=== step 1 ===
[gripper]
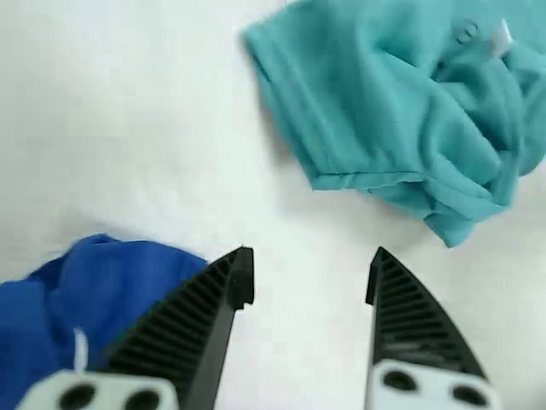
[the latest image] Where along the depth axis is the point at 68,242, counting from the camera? approximately 26.2 cm
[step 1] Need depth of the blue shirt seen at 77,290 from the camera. approximately 23.2 cm
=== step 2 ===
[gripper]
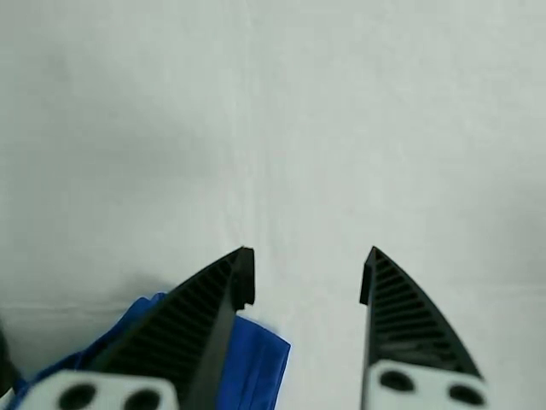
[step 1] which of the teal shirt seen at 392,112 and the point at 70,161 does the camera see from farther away the point at 70,161
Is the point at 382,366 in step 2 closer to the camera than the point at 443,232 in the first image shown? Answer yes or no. yes
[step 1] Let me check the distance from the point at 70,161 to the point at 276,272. approximately 15.4 cm
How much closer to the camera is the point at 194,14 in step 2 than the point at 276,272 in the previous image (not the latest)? 4.3 cm
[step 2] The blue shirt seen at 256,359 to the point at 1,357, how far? approximately 14.9 cm
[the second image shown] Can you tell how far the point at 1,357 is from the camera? approximately 22.4 cm
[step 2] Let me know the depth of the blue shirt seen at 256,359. approximately 22.4 cm
